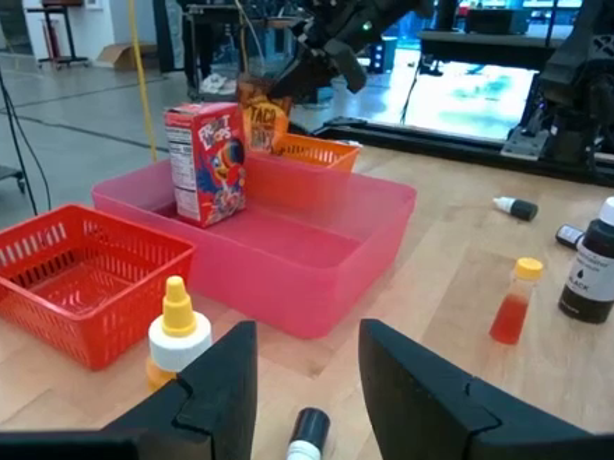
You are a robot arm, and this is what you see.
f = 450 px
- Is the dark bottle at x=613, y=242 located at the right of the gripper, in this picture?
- Yes
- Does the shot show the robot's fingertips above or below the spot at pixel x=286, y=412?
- In the shot, the robot's fingertips are above the spot at pixel x=286, y=412.
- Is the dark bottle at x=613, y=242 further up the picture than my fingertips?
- Yes.
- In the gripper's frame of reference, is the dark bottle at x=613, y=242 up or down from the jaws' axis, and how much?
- Shift 4.5 cm down.
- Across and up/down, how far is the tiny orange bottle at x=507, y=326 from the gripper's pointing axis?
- Shift 16.6 cm right and 10.4 cm down.
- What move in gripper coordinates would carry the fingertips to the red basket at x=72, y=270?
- Shift 18.5 cm left, 9.6 cm down and 28.2 cm forward.
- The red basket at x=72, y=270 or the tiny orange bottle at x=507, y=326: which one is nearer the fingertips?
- The answer is the tiny orange bottle.
